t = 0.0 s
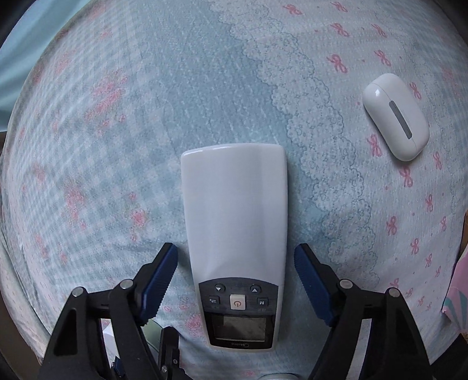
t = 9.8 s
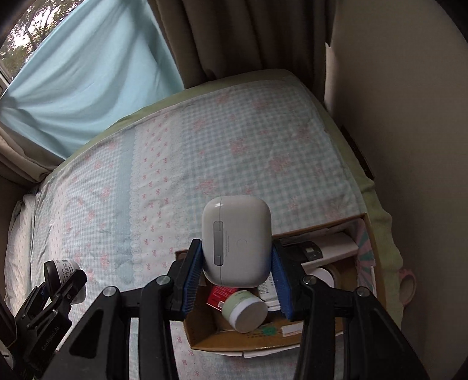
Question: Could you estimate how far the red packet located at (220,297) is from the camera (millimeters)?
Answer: 285

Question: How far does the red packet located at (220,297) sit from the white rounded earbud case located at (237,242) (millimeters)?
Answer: 243

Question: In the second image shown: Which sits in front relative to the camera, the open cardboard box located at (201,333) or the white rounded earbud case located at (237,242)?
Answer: white rounded earbud case

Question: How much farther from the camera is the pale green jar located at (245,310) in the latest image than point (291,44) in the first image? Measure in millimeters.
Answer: 151

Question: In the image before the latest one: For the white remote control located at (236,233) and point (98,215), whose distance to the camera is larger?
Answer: point (98,215)

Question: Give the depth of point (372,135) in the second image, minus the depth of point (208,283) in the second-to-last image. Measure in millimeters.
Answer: 357

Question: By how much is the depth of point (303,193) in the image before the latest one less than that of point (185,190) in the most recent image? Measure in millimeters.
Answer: 330

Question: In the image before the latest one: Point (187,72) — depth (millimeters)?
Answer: 104

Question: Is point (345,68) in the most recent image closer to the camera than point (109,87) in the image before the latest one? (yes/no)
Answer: No.

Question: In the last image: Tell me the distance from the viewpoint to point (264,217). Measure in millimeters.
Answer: 106

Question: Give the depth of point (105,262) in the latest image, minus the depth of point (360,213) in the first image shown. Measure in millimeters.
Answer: 306

